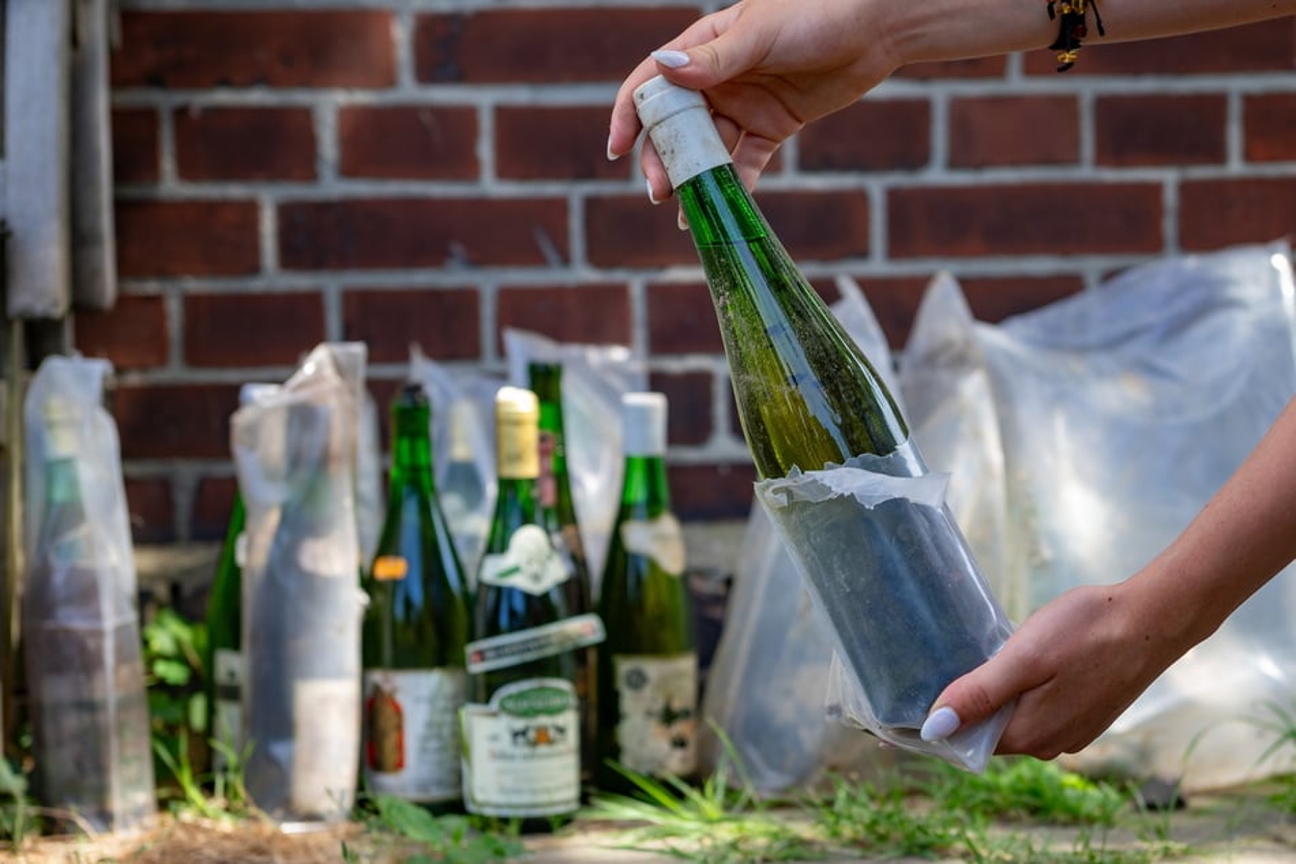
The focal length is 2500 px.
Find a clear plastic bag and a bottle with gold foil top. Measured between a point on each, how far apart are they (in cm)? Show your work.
Clear plastic bag: at (83, 607), depth ≈ 172.3 cm
Bottle with gold foil top: at (523, 645), depth ≈ 172.9 cm
Difference across the image ≈ 30.4 cm
Depth difference = 172.9 - 172.3 = 0.6 cm
Straight-line distance = sqrt(difference across the image^2 + depth difference^2) = sqrt(30.4^2 + 0.6^2) = 30.4 cm
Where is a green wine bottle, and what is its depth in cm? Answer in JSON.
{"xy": [825, 425], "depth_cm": 135.1}
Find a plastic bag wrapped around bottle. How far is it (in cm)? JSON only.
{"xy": [304, 590], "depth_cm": 175.2}
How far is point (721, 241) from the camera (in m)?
1.37
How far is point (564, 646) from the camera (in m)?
1.74
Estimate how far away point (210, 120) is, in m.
1.96
